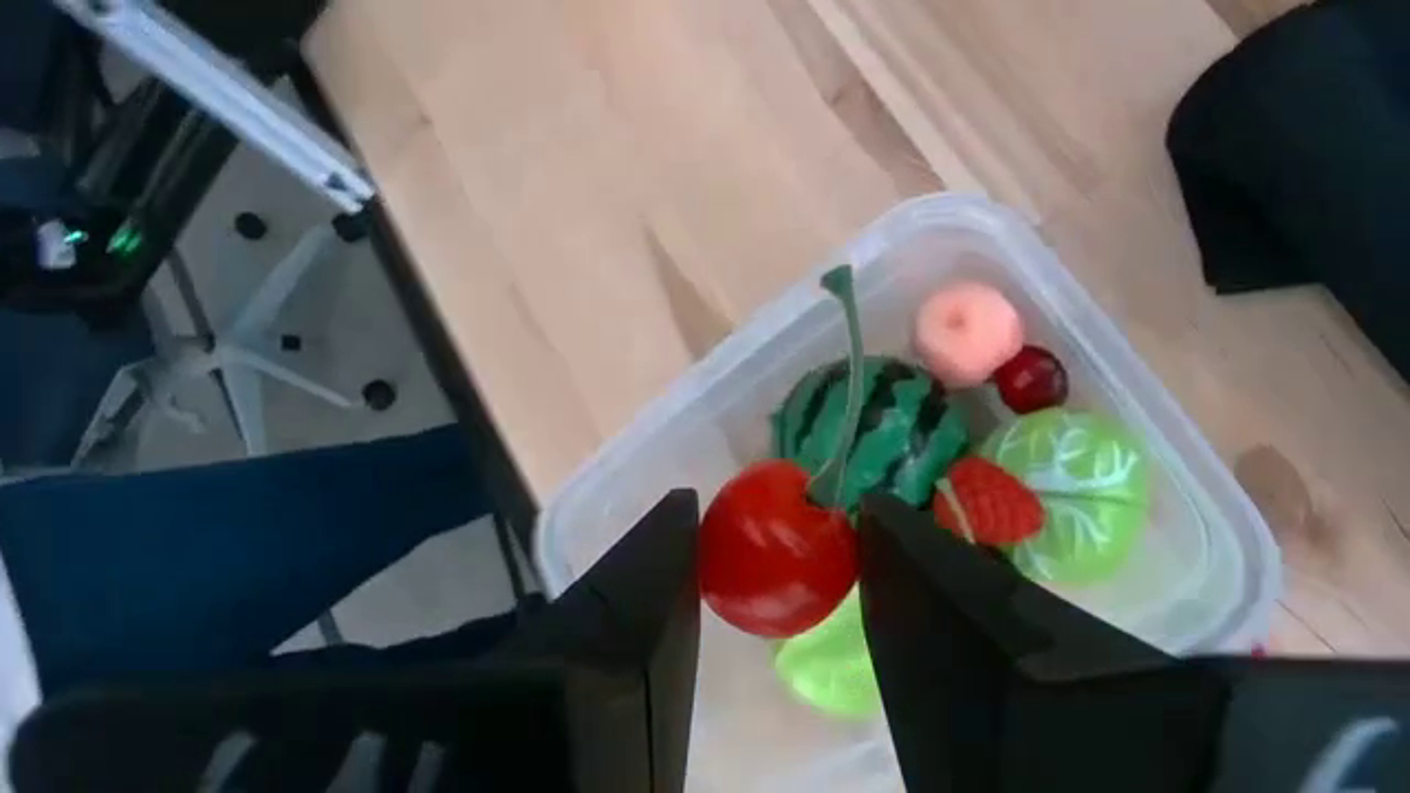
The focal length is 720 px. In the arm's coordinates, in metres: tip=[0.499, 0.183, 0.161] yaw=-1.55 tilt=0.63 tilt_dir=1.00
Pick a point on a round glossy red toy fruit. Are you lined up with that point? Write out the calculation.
Round glossy red toy fruit: at (1029, 377)
Spot straight below the gripper: (788, 518)
Error right in the image ≈ 0.015 m
Error up in the image ≈ 0.023 m
Image right, in the arm's axes = (cos(yaw), sin(yaw)) = (cos(-1.55), sin(-1.55)) = (0.021, -1.000)
Image up, in the arm's axes = (-sin(yaw), cos(yaw)) = (1.000, 0.021)
Move = error right × image right + error up × image up = 0.015 × (0.021, -1.000) + 0.023 × (1.000, 0.021) = (0.023, -0.015) m
Target = tip + move = (0.499, 0.183) + (0.023, -0.015) = (0.522, 0.168) m
Length of the move = √(0.023² + (-0.015)²) = 0.027 m
Lined up (within 0.02 m)? 0.027 ≥ 0.02, so no
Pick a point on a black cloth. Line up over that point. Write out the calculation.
Black cloth: at (1289, 122)
Spot straight below the gripper: (788, 518)
Error right in the image ≈ 0.077 m
Error up in the image ≈ 0.086 m
Image right, in the arm's axes = (cos(yaw), sin(yaw)) = (cos(-1.55), sin(-1.55)) = (0.021, -1.000)
Image up, in the arm's axes = (-sin(yaw), cos(yaw)) = (1.000, 0.021)
Move = error right × image right + error up × image up = 0.077 × (0.021, -1.000) + 0.086 × (1.000, 0.021) = (0.088, -0.075) m
Target = tip + move = (0.499, 0.183) + (0.088, -0.075) = (0.587, 0.108) m
Length of the move = √(0.088² + (-0.075)²) = 0.116 m
Lined up before moving (within 0.02 m)? 0.116 ≥ 0.02, so no
